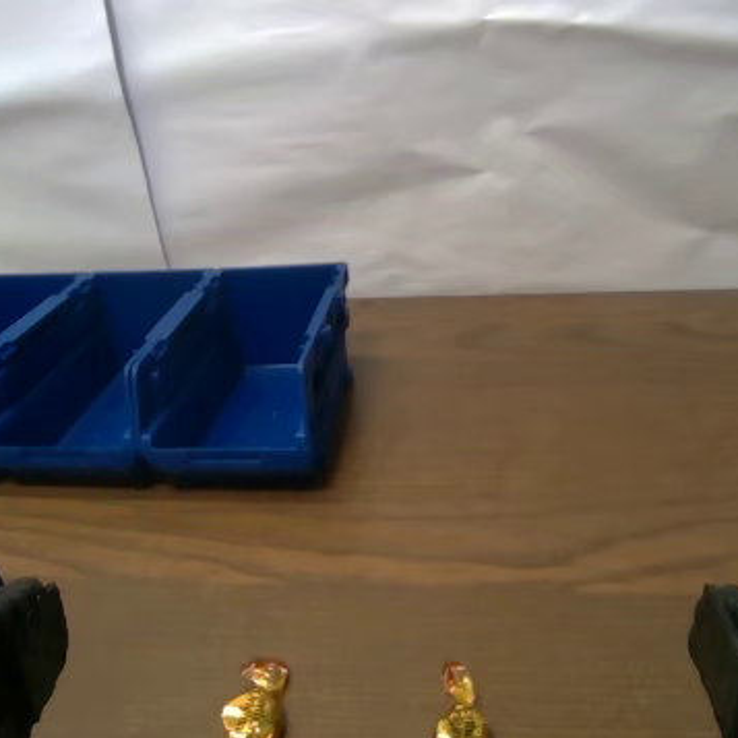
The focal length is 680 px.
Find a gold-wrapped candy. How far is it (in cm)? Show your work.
Position in the image: (253, 712)
Endpoints: (231, 699), (283, 704)
Size in pixels = √((283 − 231)² + (704 − 699)²) = 52 px
True size ≈ 2.1 cm
Distance from the camera = focal length × true size ÷ size in pixels = 680 × 2.1 ÷ 52 = 27.5 cm
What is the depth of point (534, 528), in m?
0.353
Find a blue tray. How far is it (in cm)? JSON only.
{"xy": [185, 344], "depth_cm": 42.2}
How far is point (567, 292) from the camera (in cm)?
60.0
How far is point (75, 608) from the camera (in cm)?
32.8
